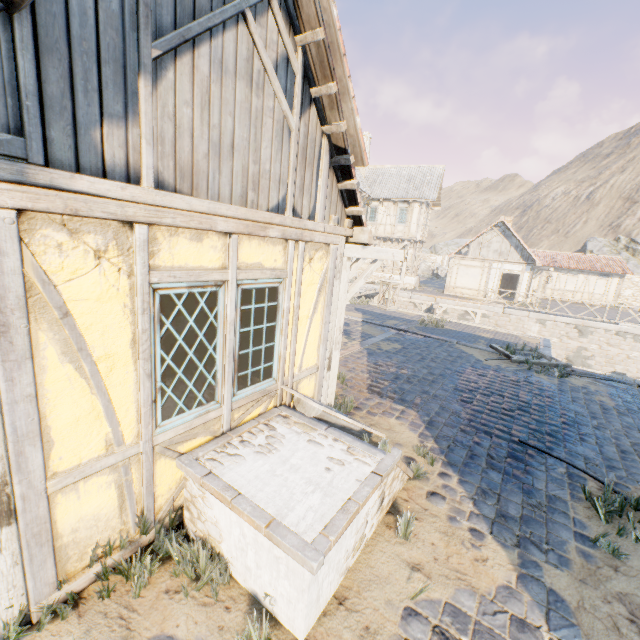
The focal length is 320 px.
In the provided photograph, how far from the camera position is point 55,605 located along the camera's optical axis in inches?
89.7

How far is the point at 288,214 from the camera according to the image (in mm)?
3625

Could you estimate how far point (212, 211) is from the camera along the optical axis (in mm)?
2809

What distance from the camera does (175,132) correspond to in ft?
8.07

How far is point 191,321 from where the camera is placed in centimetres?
290

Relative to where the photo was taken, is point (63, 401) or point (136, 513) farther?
point (136, 513)

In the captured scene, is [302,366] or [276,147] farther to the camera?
[302,366]

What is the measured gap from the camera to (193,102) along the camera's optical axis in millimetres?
2523

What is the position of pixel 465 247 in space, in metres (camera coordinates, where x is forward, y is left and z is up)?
(24.69, -11.23, 5.59)

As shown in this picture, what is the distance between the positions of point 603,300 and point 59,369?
3845cm

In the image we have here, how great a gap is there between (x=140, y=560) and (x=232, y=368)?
182 centimetres

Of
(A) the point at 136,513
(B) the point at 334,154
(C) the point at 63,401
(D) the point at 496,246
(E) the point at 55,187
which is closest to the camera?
(E) the point at 55,187

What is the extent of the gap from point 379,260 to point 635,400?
7.50m

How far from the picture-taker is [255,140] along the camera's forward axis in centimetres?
309

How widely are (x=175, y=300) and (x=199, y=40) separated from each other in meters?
2.02

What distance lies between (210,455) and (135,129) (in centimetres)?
281

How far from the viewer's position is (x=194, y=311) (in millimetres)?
2902

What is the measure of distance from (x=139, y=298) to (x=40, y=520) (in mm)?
1656

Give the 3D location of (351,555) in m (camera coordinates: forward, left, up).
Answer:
(2.89, -0.28, -2.13)

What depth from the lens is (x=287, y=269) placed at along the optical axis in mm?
3795

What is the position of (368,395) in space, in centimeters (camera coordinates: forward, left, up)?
(646, -98, -152)

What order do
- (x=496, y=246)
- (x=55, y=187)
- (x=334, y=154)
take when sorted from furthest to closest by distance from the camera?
(x=496, y=246), (x=334, y=154), (x=55, y=187)

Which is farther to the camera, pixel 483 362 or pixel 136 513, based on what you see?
pixel 483 362
